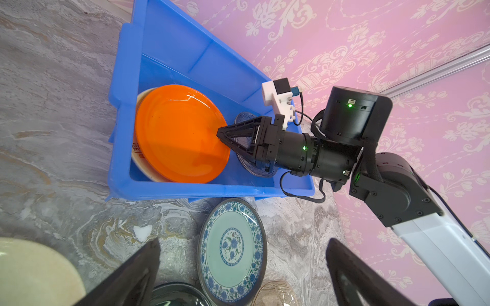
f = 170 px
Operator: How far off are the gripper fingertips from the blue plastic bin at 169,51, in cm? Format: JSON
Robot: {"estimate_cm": 30.3}
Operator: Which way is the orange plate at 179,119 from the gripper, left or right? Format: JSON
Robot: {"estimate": "left"}
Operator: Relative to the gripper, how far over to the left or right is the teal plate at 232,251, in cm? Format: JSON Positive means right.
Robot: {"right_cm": -1.8}
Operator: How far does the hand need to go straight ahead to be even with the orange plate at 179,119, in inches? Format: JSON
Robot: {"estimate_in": 8.0}
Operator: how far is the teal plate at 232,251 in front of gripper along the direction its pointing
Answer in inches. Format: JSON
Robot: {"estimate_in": 5.0}
